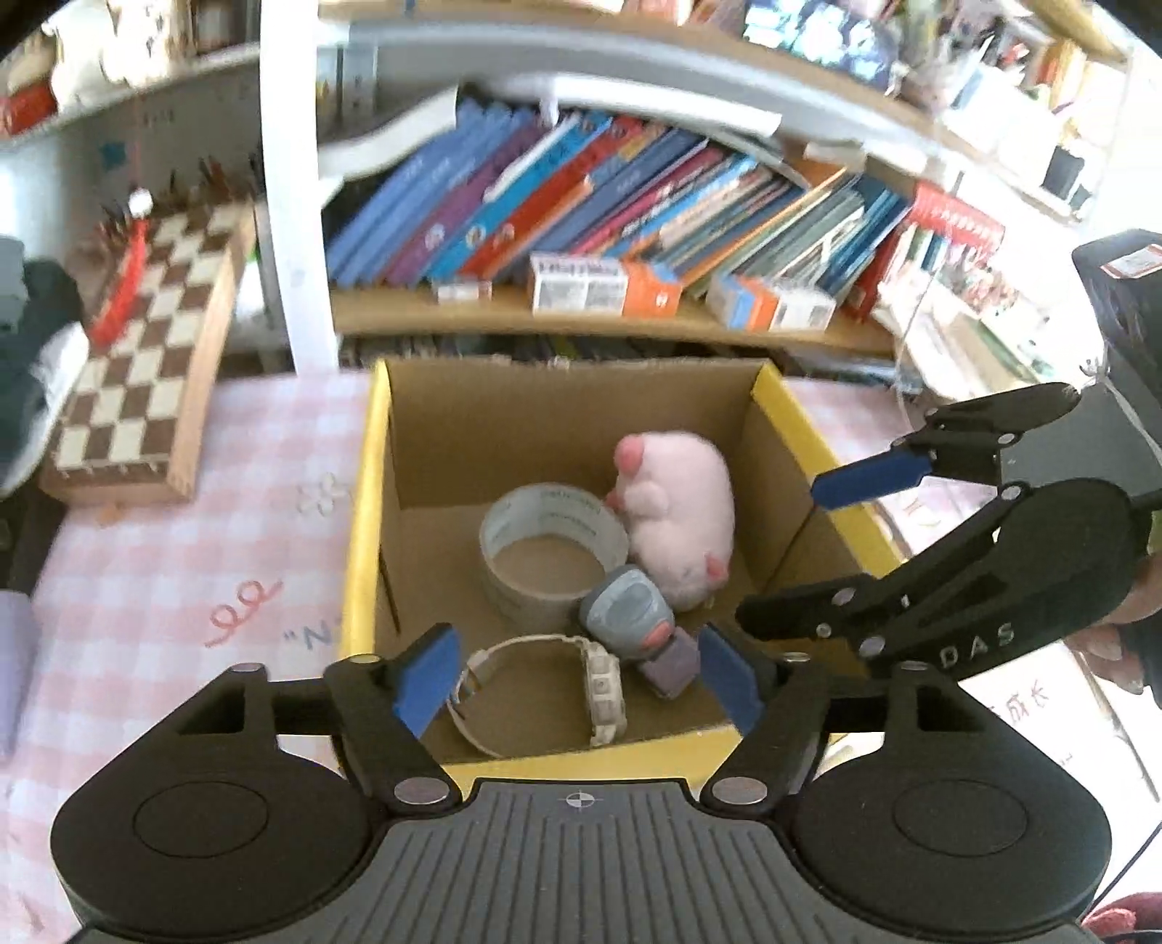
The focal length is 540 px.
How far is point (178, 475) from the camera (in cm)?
30.6
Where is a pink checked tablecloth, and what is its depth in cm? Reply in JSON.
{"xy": [167, 582], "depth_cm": 28.3}
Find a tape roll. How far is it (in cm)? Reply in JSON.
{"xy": [552, 560], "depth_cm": 33.9}
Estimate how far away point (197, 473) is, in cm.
34.9
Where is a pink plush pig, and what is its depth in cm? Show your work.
Pixel: (679, 513)
Opposite edges: (622, 521), (735, 521)
Span in the image = 735 - 622 = 113 px
Actual span: about 6.8 cm
Distance from the camera = focal length * actual span / span in the image = 540 * 6.8 / 113 = 32.5 cm
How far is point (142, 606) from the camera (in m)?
0.266
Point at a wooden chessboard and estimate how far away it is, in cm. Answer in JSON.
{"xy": [145, 356], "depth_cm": 30.9}
